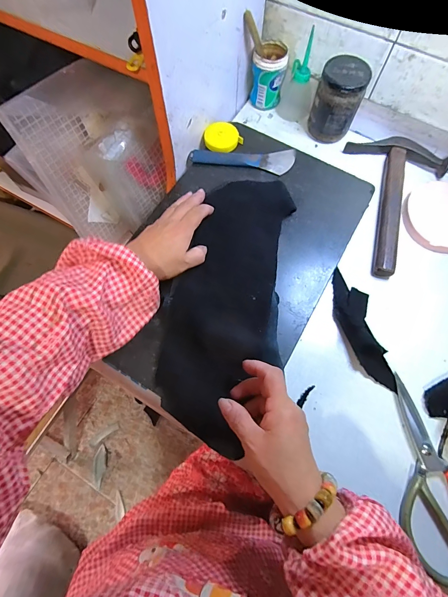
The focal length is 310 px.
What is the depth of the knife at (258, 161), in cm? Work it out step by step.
Edge pixels: (189, 161), (295, 161)
Actual size parallel to the image plane: about 15.6 cm
Size in the image = 295 - 189 = 106 px
Depth = focal length * actual size / size in the image = 310 * 15.6 / 106 = 45.6 cm
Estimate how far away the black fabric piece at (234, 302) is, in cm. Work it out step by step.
Edge pixels: (274, 180), (219, 455)
Actual size parallel to the image plane: about 34.1 cm
Size in the image = sqrt((274 - 219)^2 + (455 - 180)^2) = 280 px
Depth = focal length * actual size / size in the image = 310 * 34.1 / 280 = 37.8 cm
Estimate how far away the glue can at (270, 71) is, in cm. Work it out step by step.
Edge pixels: (271, 40), (266, 110)
Actual size parallel to the image plane: about 11.3 cm
Size in the image = sqrt((271 - 266)^2 + (110 - 40)^2) = 70 px
Depth = focal length * actual size / size in the image = 310 * 11.3 / 70 = 50.0 cm
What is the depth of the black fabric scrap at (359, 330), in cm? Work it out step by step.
Edge pixels: (338, 268), (376, 382)
Actual size parallel to the image plane: about 15.2 cm
Size in the image = sqrt((376 - 338)^2 + (382 - 268)^2) = 120 px
Depth = focal length * actual size / size in the image = 310 * 15.2 / 120 = 39.3 cm
